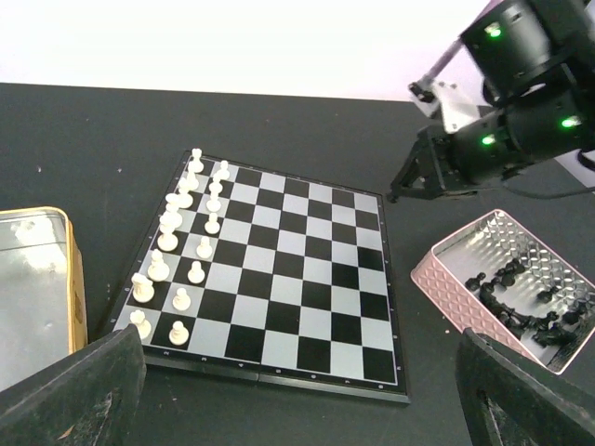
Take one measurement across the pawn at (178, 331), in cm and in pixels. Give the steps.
Physical span: about 2.0 cm
Edge pixels: (178, 321), (178, 345)
Apparent span = 345 - 321 = 24 px
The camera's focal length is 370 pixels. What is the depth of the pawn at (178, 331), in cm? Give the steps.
Depth = focal length * physical span / apparent span = 370 * 2.0 / 24 = 30.8 cm
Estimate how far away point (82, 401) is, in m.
0.07
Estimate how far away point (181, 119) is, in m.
0.55
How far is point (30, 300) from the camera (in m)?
0.32
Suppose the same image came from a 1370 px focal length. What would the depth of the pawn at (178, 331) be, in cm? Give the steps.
Depth = focal length * physical span / apparent span = 1370 * 2.0 / 24 = 114.2 cm
